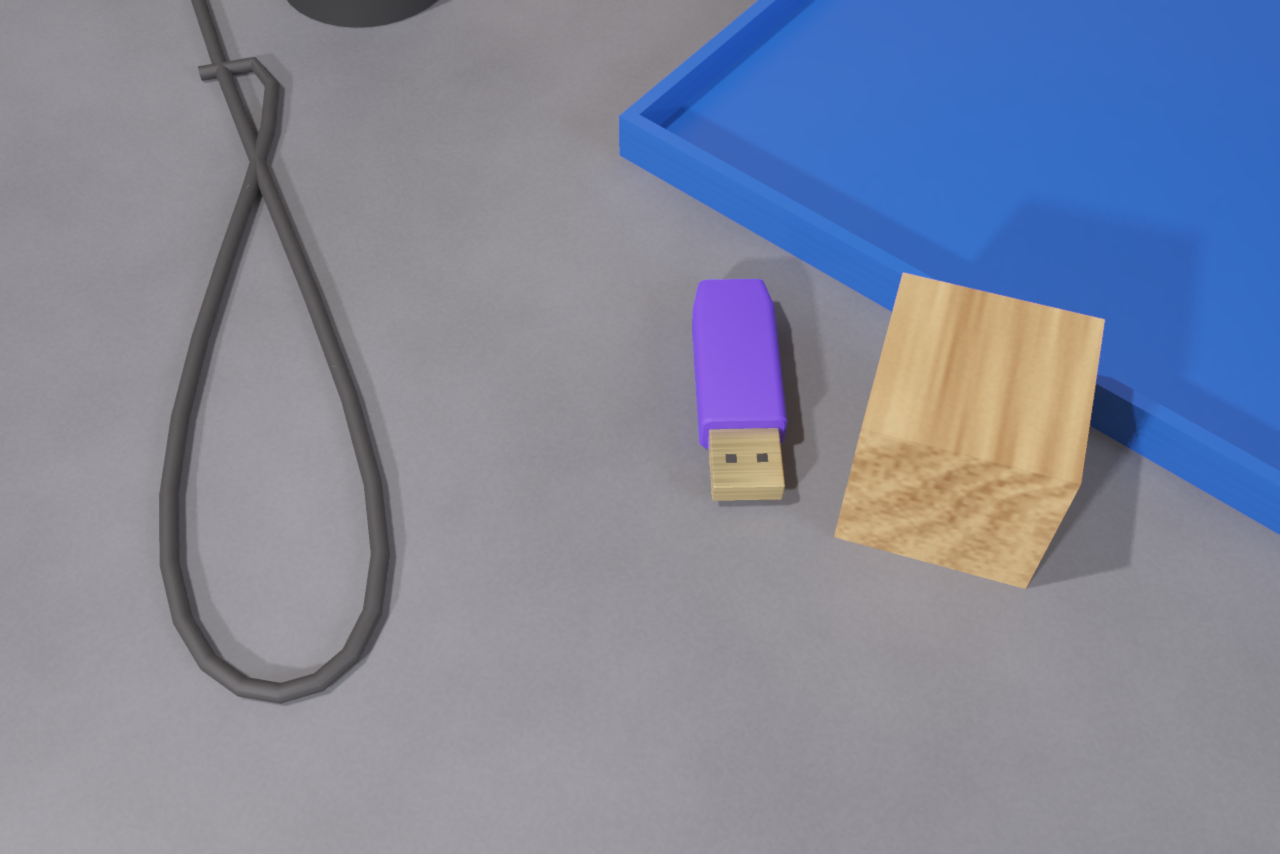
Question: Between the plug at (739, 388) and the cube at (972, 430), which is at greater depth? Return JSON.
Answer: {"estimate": "plug"}

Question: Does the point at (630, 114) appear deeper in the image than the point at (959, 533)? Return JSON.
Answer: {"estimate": true}

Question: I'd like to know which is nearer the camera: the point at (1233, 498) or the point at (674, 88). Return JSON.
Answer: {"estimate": "point at (1233, 498)"}

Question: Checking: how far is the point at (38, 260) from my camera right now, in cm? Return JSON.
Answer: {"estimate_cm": 25.3}

